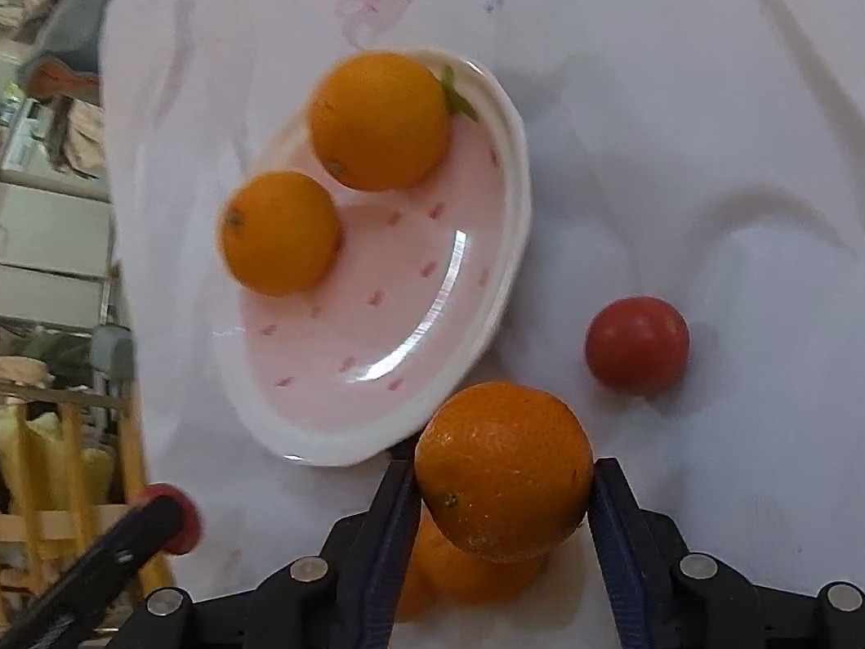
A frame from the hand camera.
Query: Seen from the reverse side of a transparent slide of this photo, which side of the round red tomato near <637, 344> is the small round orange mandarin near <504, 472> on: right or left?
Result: right
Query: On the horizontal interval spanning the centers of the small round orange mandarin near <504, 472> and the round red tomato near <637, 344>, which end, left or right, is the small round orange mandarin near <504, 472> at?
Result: left
